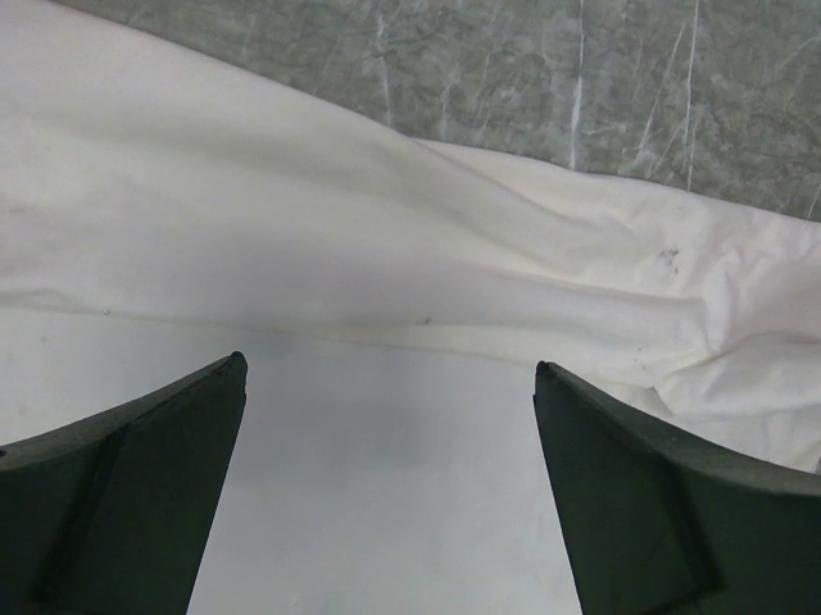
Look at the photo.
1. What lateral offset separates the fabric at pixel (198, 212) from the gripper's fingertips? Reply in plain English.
The lateral shift required before the jaws line up with the fabric at pixel (198, 212) is 9.1 centimetres left.
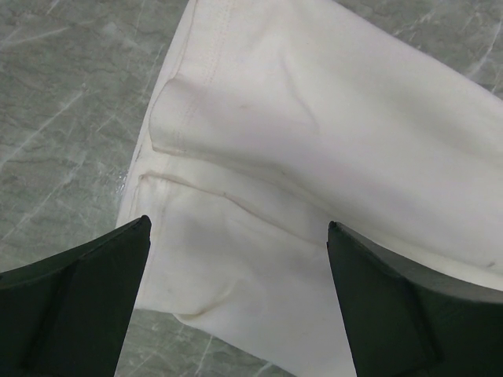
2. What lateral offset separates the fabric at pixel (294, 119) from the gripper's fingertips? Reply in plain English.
The lateral shift required before the jaws line up with the fabric at pixel (294, 119) is 3.3 centimetres right.
